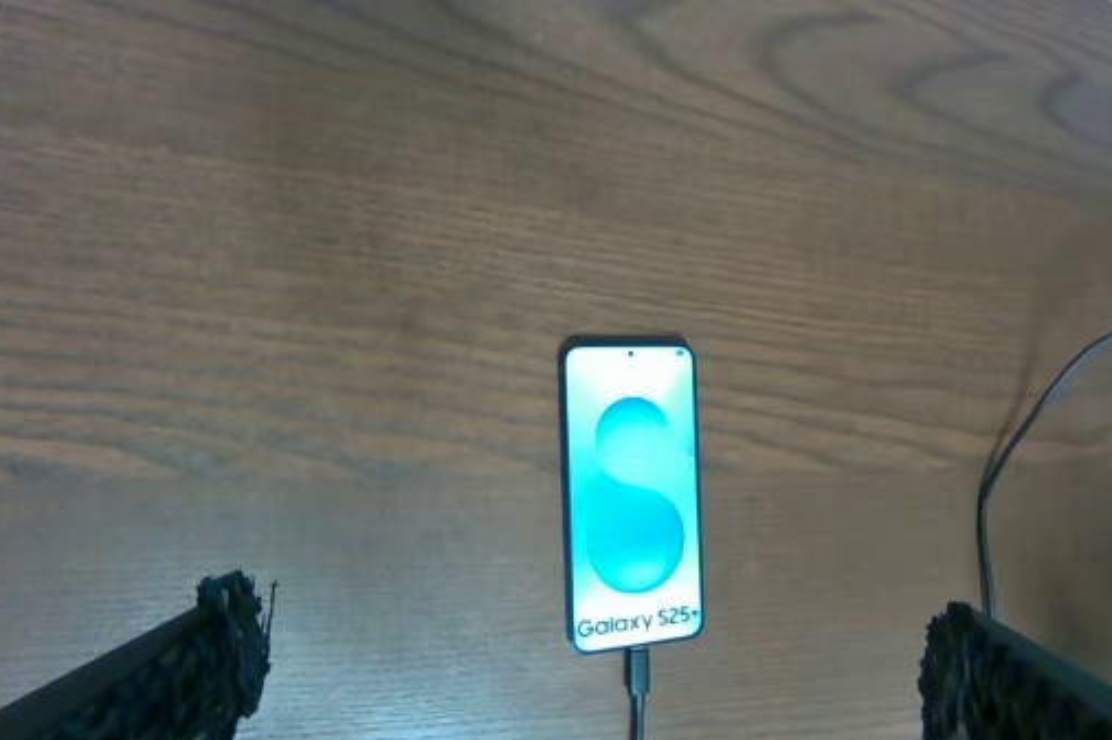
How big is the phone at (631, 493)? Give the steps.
True span ≈ 15.9 cm
Edges: (627, 339), (636, 644)
Span in pixels = √((636 − 627)² + (644 − 339)²) = 305 px
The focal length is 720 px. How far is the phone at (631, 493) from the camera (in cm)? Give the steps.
Distance = focal length × true span / span in pixels = 720 × 15.9 / 305 = 37.5 cm
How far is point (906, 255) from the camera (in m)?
0.454
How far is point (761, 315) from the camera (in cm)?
41.4
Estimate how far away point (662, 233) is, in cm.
39.2
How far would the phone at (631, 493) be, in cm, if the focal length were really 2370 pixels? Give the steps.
Distance = focal length × true span / span in pixels = 2370 × 15.9 / 305 = 123.6 cm
